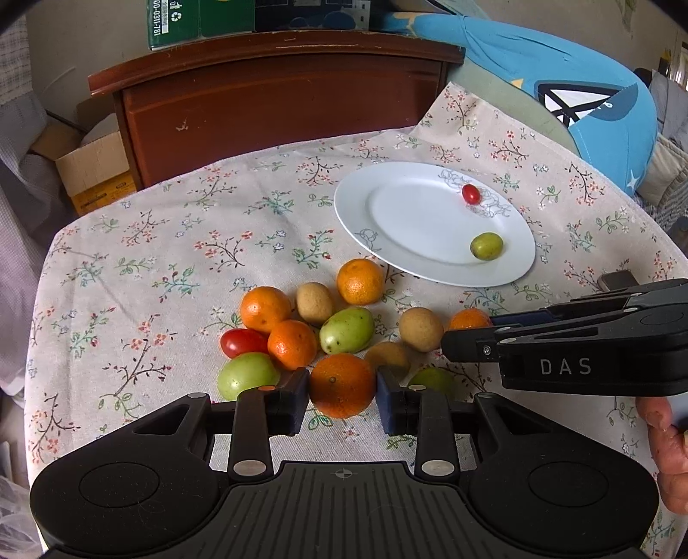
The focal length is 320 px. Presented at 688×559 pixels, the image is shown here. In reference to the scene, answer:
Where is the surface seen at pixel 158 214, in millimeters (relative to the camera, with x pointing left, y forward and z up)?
(199, 294, 88)

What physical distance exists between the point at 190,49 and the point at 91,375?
31.1 cm

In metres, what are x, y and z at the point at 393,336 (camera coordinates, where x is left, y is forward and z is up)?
(-0.032, 0.212, -0.026)

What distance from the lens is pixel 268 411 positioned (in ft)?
0.324

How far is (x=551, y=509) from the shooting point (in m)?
0.041

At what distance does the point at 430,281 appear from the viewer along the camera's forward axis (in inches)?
9.91

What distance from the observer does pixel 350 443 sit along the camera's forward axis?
165mm

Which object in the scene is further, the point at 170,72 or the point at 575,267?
the point at 575,267

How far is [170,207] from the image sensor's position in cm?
30.1

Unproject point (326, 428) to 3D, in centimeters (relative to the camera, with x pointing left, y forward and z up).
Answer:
(1.0, 17.0, -7.4)

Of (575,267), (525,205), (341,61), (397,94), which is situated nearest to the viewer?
(575,267)

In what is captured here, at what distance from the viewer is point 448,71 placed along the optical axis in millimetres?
403

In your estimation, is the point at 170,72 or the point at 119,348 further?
the point at 170,72

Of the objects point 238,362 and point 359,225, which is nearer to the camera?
point 238,362

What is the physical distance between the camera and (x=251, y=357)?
0.171m

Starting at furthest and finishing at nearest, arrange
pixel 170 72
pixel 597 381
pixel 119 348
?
pixel 170 72 → pixel 119 348 → pixel 597 381

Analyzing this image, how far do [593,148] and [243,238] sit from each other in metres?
0.391

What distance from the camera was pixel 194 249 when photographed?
264mm

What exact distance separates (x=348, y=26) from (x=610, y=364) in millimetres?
637

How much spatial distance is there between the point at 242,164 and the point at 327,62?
167 mm

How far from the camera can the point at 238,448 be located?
68 millimetres

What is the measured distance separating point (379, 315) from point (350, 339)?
0.044 metres

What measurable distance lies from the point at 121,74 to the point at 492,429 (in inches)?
15.43
